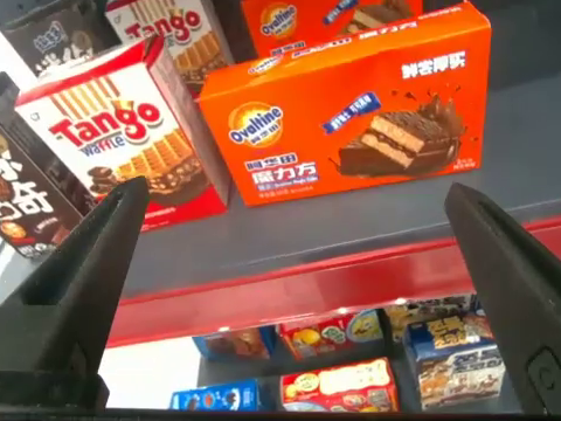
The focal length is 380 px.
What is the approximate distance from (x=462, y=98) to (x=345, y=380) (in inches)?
15.32

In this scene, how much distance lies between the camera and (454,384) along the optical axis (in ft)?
1.584

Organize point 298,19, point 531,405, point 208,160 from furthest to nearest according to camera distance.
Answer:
point 298,19
point 208,160
point 531,405

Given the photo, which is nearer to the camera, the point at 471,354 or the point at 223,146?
the point at 223,146

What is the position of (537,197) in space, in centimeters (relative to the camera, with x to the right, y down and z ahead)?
(15.9, -0.8, 24.3)

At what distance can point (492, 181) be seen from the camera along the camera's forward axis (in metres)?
0.262

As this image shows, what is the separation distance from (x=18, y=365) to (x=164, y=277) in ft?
0.729

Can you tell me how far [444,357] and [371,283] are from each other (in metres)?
0.254

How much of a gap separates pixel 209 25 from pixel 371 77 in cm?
22.0

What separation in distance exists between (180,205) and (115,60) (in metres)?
0.117

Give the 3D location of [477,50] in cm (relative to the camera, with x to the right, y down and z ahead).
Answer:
(10.8, -8.8, 21.5)

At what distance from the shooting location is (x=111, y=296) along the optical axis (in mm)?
95

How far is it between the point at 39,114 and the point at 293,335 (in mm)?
447

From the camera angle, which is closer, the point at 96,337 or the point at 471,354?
the point at 96,337

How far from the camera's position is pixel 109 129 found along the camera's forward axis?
26.1cm

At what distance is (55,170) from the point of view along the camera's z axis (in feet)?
0.944

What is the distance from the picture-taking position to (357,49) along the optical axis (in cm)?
22.5

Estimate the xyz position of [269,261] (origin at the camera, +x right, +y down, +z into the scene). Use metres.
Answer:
(-0.008, 0.034, 0.264)

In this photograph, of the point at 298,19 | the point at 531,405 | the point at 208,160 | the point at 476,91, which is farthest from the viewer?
the point at 298,19

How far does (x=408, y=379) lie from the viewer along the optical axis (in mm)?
537

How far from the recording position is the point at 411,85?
231 mm

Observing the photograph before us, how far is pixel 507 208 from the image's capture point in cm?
24.3

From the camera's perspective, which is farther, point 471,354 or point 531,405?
point 471,354
